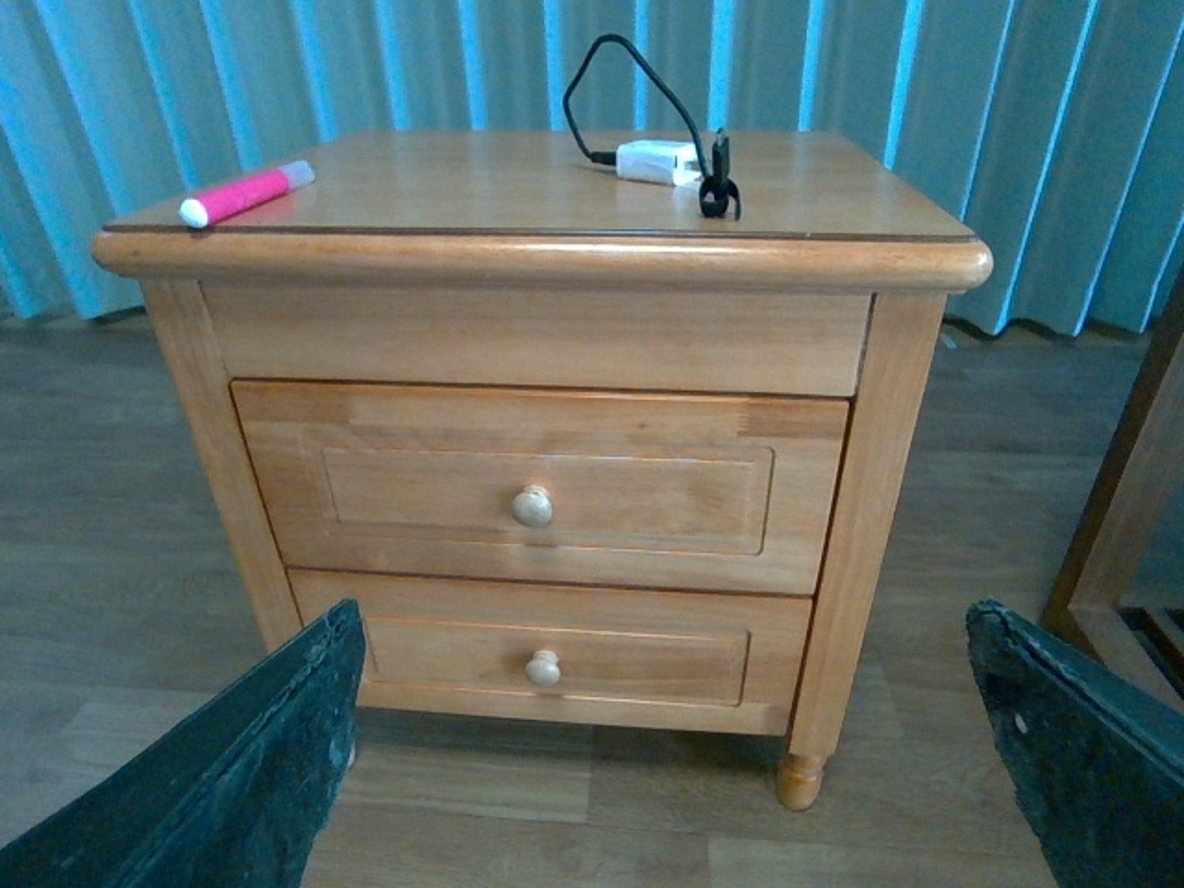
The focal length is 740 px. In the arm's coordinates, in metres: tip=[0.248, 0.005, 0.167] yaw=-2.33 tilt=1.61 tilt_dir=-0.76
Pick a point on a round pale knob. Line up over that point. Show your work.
Round pale knob: pixel (531, 507)
Going straight down, the gripper lands: below the image
Offset right in the image ≈ -0.052 m
Offset up in the image ≈ 0.303 m
Image right, in the arm's axes = (cos(yaw), sin(yaw)) = (cos(-2.33), sin(-2.33)) = (-0.688, -0.725)
Image up, in the arm's axes = (-sin(yaw), cos(yaw)) = (0.725, -0.688)
Move = offset right × image right + offset up × image up = -0.052 × (-0.688, -0.725) + 0.303 × (0.725, -0.688) = (0.255, -0.171) m
Target = tip + move = (0.248, 0.005) + (0.255, -0.171) = (0.503, -0.166) m
Distance to move = √(0.255² + (-0.171)²) = 0.307 m
Lined up to begin with (within 0.02 m)? 0.307 ≥ 0.02, so no
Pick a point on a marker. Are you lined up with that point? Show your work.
Marker: pixel (245, 191)
Going straight down, the gripper lands: below the image
Offset right in the image ≈ -0.214 m
Offset up in the image ≈ 0.373 m
Image right, in the arm's axes = (cos(yaw), sin(yaw)) = (cos(-2.33), sin(-2.33)) = (-0.688, -0.725)
Image up, in the arm's axes = (-sin(yaw), cos(yaw)) = (0.725, -0.688)
Move = offset right × image right + offset up × image up = -0.214 × (-0.688, -0.725) + 0.373 × (0.725, -0.688) = (0.418, -0.101) m
Target = tip + move = (0.248, 0.005) + (0.418, -0.101) = (0.666, -0.096) m
Distance to move = √(0.418² + (-0.101)²) = 0.430 m
Lined up (within 0.02 m)? 0.430 ≥ 0.02, so no
